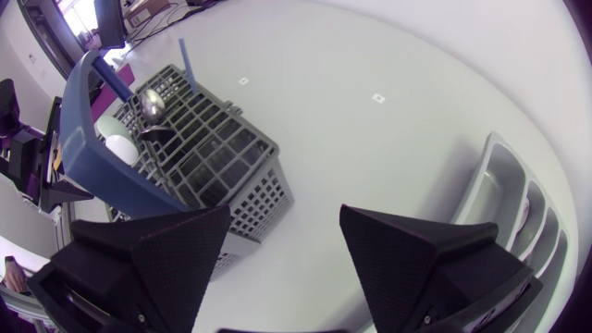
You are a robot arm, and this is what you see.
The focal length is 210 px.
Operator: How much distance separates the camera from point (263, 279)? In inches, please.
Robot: ~8 in
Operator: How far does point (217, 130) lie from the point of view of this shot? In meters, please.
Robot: ~0.15 m
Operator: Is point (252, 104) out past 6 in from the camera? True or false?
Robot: true
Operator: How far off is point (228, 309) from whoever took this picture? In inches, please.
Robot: ~7 in
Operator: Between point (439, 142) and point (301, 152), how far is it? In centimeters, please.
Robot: ~20 cm
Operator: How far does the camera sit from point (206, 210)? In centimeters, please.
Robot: ~8 cm
